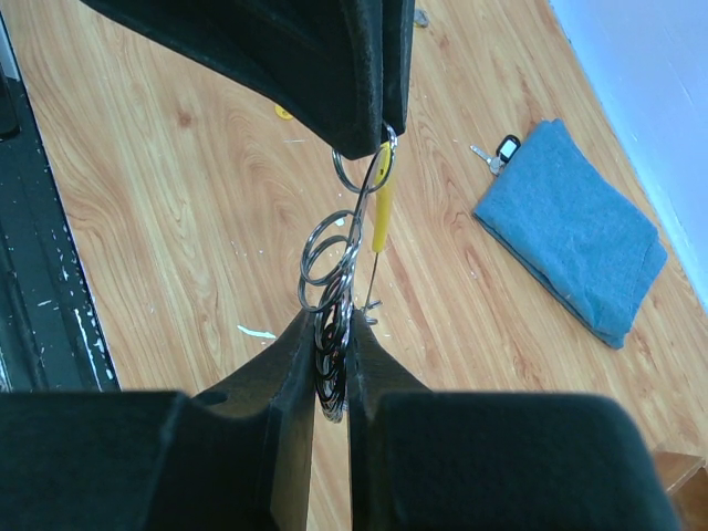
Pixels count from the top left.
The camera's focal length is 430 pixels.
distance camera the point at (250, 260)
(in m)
approx. 0.387 m

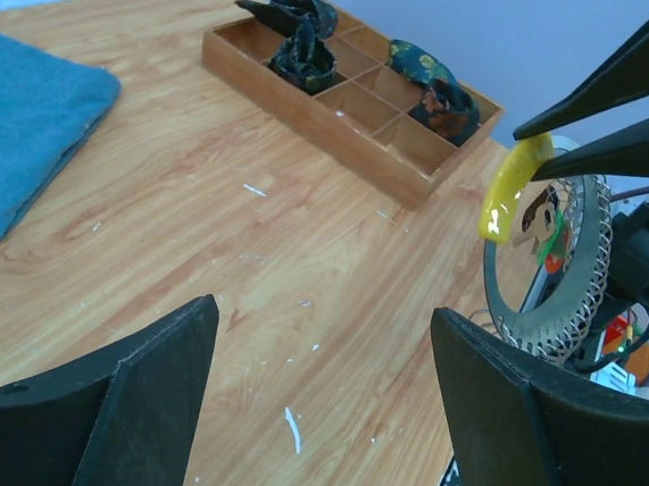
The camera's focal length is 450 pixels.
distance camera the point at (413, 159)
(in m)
approx. 0.581 m

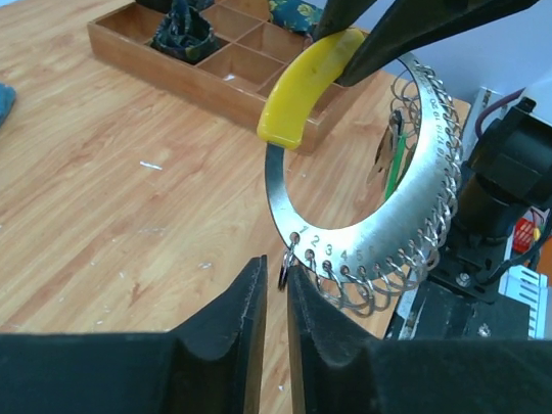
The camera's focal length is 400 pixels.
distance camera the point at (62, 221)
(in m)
approx. 0.382 m

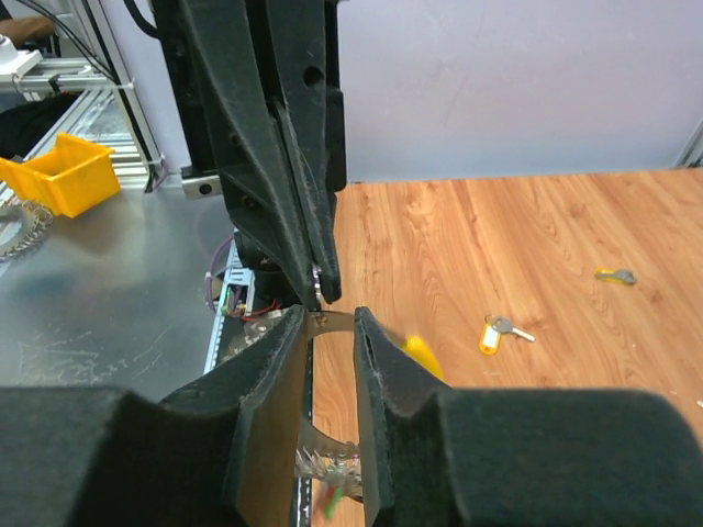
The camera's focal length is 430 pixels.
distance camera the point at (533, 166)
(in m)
approx. 0.830 m

